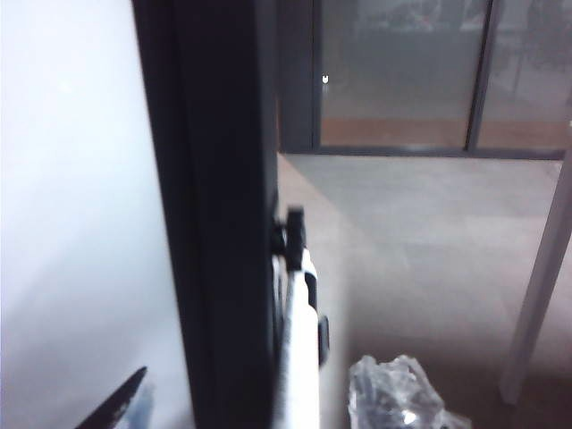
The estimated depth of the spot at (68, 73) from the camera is 13.0 cm.
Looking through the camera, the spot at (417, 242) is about 187.0 cm away.
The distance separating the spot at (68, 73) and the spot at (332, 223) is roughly 192.2 cm.
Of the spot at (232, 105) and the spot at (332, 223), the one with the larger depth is the spot at (332, 223).
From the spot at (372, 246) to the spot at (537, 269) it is 90.7 cm.
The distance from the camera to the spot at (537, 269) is 96.7 cm.
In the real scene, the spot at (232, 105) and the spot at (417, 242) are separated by 186.2 cm, point to point.
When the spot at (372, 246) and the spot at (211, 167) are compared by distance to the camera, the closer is the spot at (211, 167).
